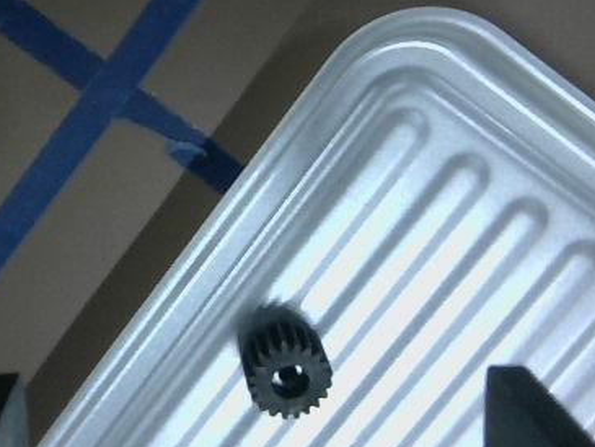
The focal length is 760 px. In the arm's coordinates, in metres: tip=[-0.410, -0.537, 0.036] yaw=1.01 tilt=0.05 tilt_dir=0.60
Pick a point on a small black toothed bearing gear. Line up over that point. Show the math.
Small black toothed bearing gear: pixel (286, 366)
Going straight down, the gripper lands at: (234, 320)
Offset right in the image ≈ 0.011 m
Offset up in the image ≈ -0.006 m
Image right, in the arm's axes = (cos(yaw), sin(yaw)) = (cos(1.01), sin(1.01)) = (0.532, 0.847)
Image up, in the arm's axes = (-sin(yaw), cos(yaw)) = (-0.847, 0.532)
Move = offset right × image right + offset up × image up = 0.011 × (0.532, 0.847) + (-0.006) × (-0.847, 0.532) = (0.011, 0.006) m
Goal = tip + move = (-0.410, -0.537) + (0.011, 0.006) = (-0.399, -0.531) m
Length of the move = √(0.011² + 0.006²) = 0.013 m
Lined up before the move (within 0.02 m)? 0.013 < 0.02, so yes
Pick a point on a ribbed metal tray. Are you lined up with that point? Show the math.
Ribbed metal tray: pixel (457, 216)
Going straight down, the gripper lands at: (234, 320)
Offset right in the image ≈ 0.057 m
Offset up in the image ≈ 0.025 m
Image right, in the arm's axes = (cos(yaw), sin(yaw)) = (cos(1.01), sin(1.01)) = (0.532, 0.847)
Image up, in the arm's axes = (-sin(yaw), cos(yaw)) = (-0.847, 0.532)
Move = offset right × image right + offset up × image up = 0.057 × (0.532, 0.847) + 0.025 × (-0.847, 0.532) = (0.009, 0.062) m
Goal = tip + move = (-0.410, -0.537) + (0.009, 0.062) = (-0.401, -0.475) m
Length of the move = √(0.009² + 0.062²) = 0.063 m
Lined up (within 0.02 m)? 0.063 ≥ 0.02, so no
